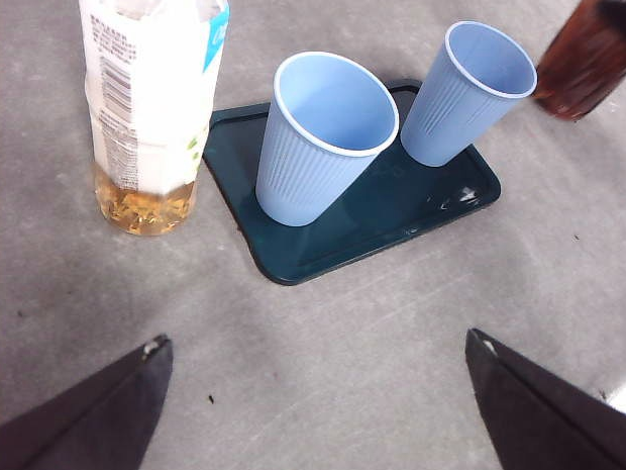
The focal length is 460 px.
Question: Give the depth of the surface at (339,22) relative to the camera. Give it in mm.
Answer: Maybe 528 millimetres.

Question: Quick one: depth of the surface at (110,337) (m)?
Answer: About 0.290 metres from the camera.

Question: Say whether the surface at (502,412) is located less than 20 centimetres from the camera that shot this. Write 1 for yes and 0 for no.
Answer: 1

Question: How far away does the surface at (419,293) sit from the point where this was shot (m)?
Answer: 0.380 metres or so.

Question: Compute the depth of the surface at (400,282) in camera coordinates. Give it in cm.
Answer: It's roughly 37.8 centimetres from the lens.

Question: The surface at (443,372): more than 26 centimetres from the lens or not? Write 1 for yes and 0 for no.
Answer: 1

